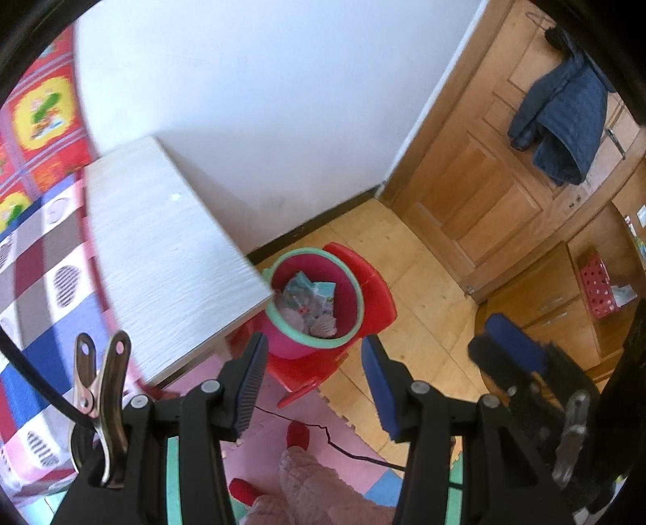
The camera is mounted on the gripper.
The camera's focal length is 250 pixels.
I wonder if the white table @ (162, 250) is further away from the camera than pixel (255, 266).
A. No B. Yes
A. No

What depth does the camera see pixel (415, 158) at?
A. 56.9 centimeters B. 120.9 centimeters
B. 120.9 centimeters

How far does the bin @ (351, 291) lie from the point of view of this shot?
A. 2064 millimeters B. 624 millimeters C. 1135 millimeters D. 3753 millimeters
B. 624 millimeters

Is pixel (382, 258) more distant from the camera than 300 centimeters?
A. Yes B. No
B. No

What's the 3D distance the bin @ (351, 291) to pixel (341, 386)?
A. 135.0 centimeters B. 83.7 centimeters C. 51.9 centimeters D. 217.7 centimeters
C. 51.9 centimeters

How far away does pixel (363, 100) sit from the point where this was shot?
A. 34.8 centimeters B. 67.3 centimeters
B. 67.3 centimeters

